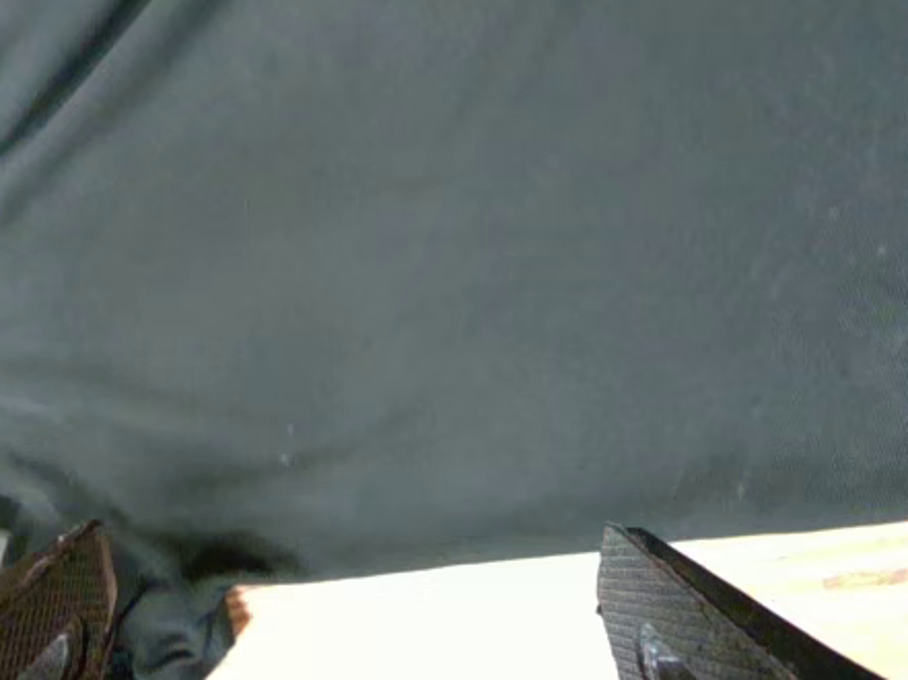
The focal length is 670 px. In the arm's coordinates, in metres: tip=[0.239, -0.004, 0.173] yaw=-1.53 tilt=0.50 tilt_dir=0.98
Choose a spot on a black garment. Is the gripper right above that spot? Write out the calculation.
Black garment: pixel (388, 254)
Spot straight below the gripper: (564, 341)
Gap right in the picture ~ -0.077 m
Gap up in the picture ~ 0.031 m
Picture right, in the arm's axes = (cos(yaw), sin(yaw)) = (cos(-1.53), sin(-1.53)) = (0.041, -0.999)
Picture up, in the arm's axes = (-sin(yaw), cos(yaw)) = (0.999, 0.041)
Move = gap right * picture right + gap up * picture up = -0.077 * (0.041, -0.999) + 0.031 * (0.999, 0.041) = (0.028, 0.078) m
Target = tip + move = (0.239, -0.004) + (0.028, 0.078) = (0.267, 0.074) m
Distance to move = sqrt(0.028**2 + 0.078**2) = 0.083 m
Lined up (within 0.02 m)? 0.083 >= 0.02, so no
